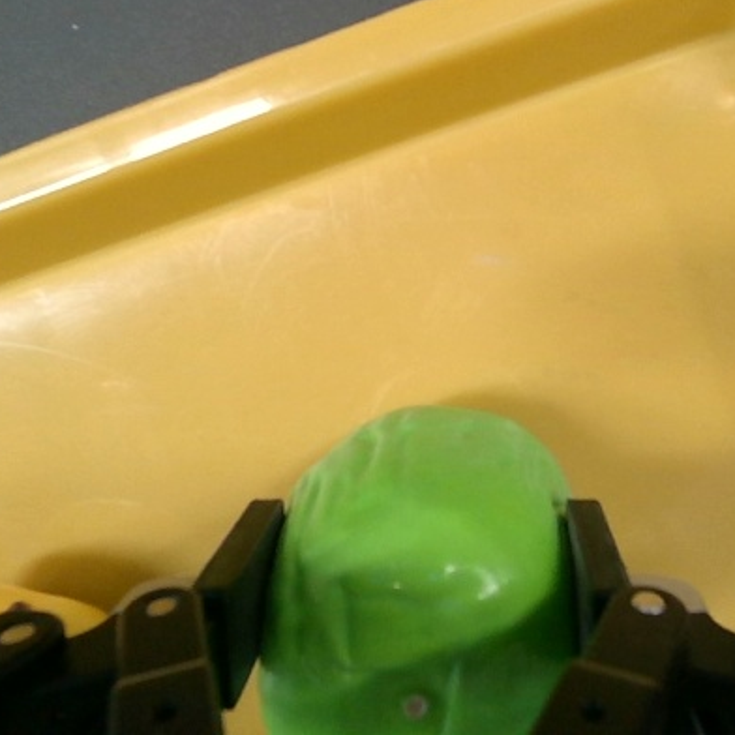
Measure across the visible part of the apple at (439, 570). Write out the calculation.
True span ≈ 5.2 cm
Opposite edges: (274, 570), (569, 570)
Span in pixels = 569 - 274 = 295 px
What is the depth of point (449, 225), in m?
0.19
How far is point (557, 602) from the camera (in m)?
0.12
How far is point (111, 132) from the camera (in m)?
0.17
